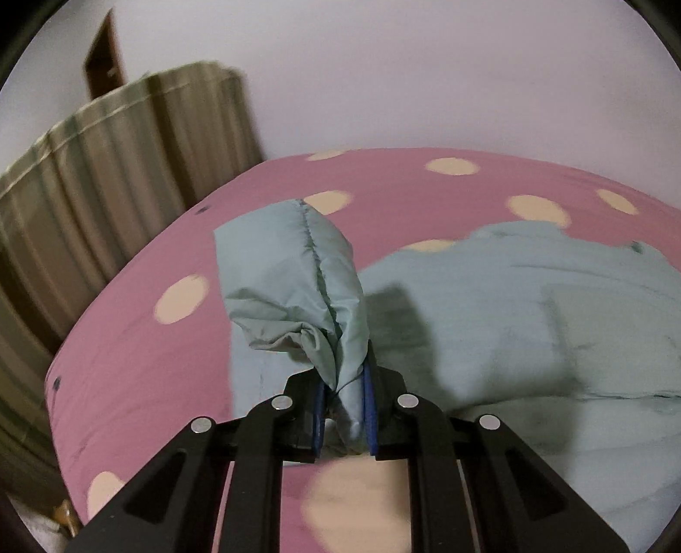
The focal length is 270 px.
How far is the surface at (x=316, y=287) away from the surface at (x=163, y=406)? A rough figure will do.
The surface at (x=316, y=287) and the surface at (x=163, y=406) are 9 inches apart.
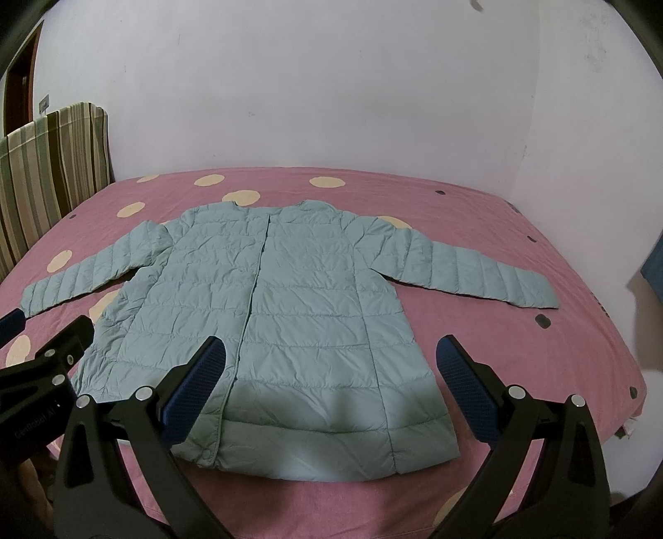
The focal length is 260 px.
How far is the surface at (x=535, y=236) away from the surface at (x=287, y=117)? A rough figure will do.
The surface at (x=535, y=236) and the surface at (x=287, y=117) are 34 inches apart.
